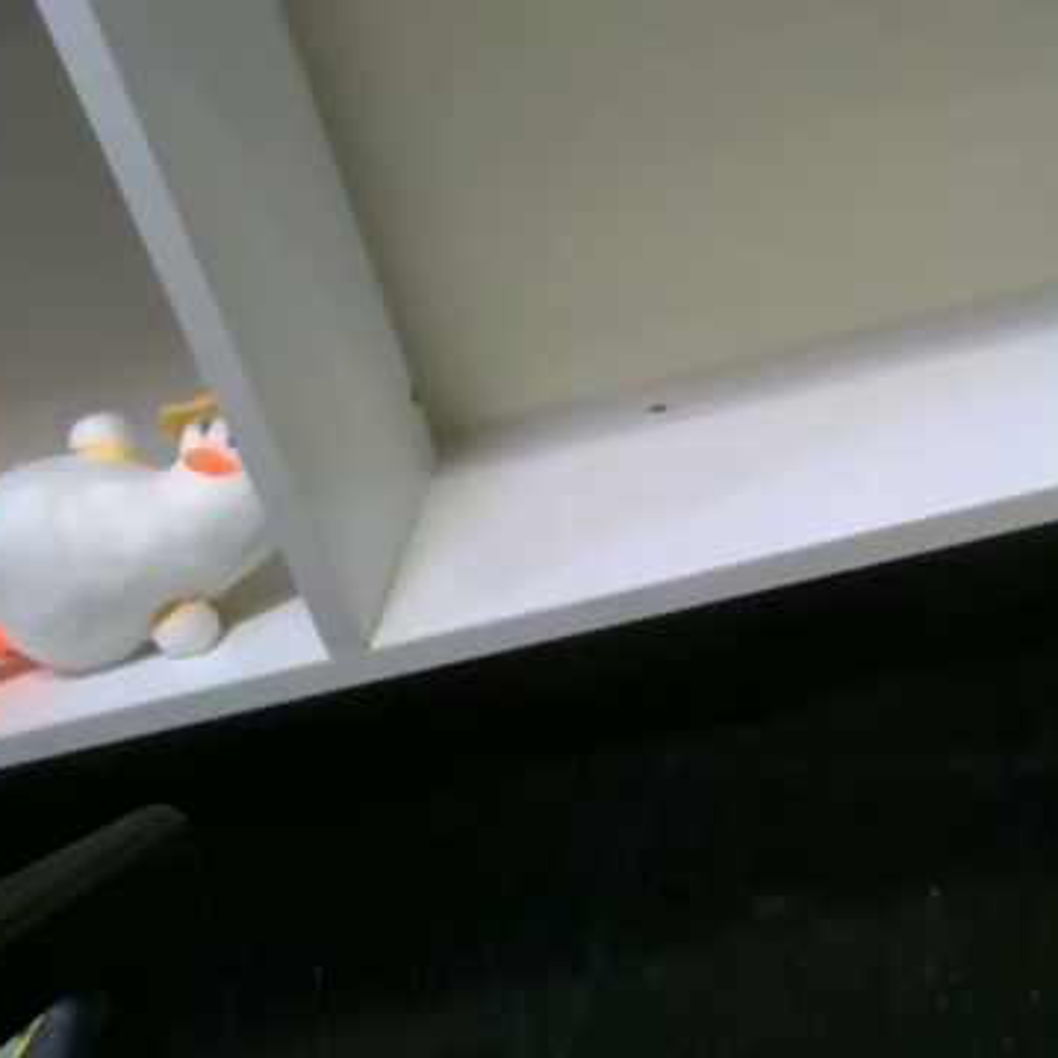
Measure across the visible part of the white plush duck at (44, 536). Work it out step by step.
True span ≈ 7.4 cm
Edge pixels: (27, 462), (76, 669)
Span in the image = sqrt((76 - 27)^2 + (669 - 462)^2) = 213 px
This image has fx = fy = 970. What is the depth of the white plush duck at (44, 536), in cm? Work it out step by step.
Depth = focal length * true span / span in the image = 970 * 7.4 / 213 = 33.7 cm
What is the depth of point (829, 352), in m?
0.479
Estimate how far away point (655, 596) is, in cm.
31.5
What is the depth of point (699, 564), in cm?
31.7
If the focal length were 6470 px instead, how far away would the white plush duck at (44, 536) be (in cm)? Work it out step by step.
Depth = focal length * true span / span in the image = 6470 * 7.4 / 213 = 224.8 cm
